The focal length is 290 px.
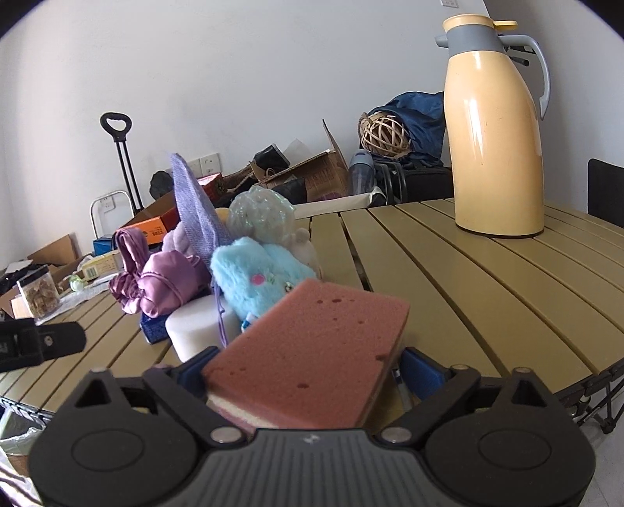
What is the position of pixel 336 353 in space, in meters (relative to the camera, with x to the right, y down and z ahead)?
(0.009, 0.029, 0.115)

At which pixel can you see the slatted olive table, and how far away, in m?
[488, 281], 0.228 m

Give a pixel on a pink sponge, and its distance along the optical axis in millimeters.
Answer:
(312, 343), 120 millimeters

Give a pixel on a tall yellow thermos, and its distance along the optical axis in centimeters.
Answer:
(495,148), 27.5 centimeters

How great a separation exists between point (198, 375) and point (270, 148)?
980 millimetres

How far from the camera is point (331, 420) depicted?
86 mm

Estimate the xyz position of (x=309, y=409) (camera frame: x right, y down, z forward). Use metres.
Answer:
(-0.001, 0.043, 0.091)

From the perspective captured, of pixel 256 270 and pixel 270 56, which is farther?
pixel 270 56

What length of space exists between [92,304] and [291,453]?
51.0 centimetres

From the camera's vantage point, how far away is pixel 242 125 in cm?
104.1

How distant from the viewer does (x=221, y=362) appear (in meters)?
0.110

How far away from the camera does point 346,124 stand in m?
1.033

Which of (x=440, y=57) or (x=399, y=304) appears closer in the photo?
(x=399, y=304)

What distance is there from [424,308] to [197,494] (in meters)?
0.206

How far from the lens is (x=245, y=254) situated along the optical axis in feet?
0.653

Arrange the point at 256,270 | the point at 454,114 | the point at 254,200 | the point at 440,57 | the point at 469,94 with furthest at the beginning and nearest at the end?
1. the point at 440,57
2. the point at 454,114
3. the point at 469,94
4. the point at 254,200
5. the point at 256,270

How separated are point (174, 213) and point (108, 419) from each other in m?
0.758

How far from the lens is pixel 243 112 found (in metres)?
1.018

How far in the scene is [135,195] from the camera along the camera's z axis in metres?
0.940

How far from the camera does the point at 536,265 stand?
0.233m
